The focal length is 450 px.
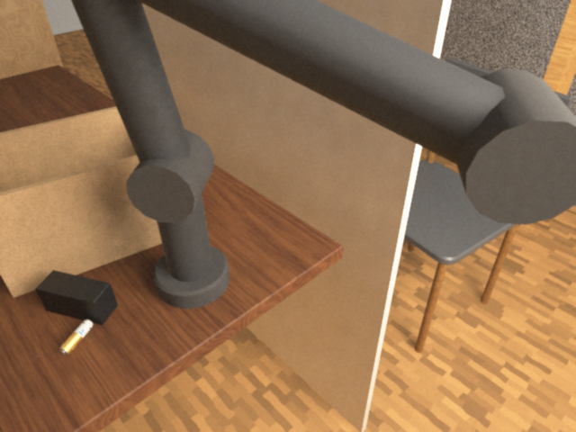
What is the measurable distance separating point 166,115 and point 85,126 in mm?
358

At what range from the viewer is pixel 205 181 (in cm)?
57.9

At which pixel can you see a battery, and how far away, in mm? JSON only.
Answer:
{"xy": [76, 337], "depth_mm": 599}

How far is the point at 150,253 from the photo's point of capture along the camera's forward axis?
748mm

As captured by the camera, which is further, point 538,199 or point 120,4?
point 120,4

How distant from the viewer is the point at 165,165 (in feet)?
1.692

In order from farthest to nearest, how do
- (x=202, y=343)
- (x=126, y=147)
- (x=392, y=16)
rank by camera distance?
1. (x=126, y=147)
2. (x=392, y=16)
3. (x=202, y=343)

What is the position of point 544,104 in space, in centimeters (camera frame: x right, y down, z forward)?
(17.2, -7.5, 30.1)

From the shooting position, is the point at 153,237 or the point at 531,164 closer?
the point at 531,164

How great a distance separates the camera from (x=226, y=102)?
1128 millimetres

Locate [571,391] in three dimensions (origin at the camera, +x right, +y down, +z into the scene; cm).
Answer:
(92.6, 57.3, 146.7)

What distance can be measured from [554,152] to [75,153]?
0.754 m

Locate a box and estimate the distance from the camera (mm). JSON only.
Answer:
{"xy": [77, 297], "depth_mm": 607}

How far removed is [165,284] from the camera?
64.3 cm

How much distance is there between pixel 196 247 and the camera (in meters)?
0.617

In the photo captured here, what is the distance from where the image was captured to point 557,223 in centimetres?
215.4

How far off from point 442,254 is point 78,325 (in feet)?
3.326

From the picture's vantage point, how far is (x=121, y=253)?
0.734 m

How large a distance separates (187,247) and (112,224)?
165mm
